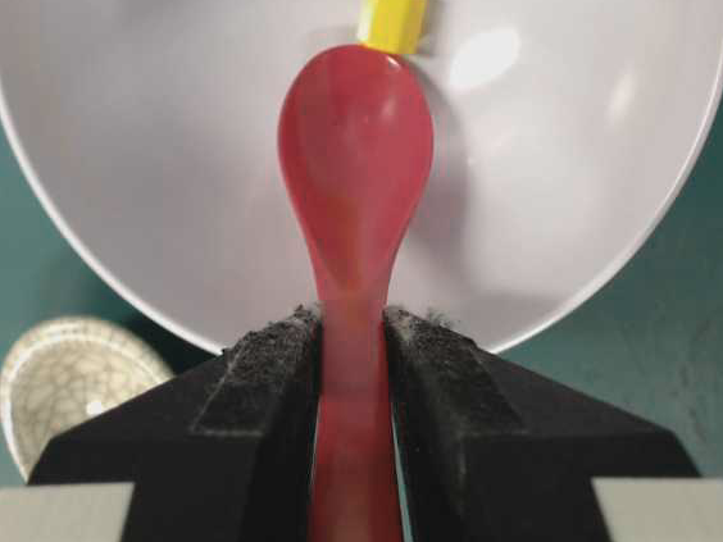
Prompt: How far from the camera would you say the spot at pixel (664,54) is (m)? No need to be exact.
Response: 0.18 metres.

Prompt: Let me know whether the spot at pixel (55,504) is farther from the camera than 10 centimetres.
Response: No.

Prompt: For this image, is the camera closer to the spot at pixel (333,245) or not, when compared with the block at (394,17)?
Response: Yes.

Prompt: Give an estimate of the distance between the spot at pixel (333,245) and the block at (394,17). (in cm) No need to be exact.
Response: 7 centimetres.

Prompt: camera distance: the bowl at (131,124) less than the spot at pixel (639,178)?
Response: No.

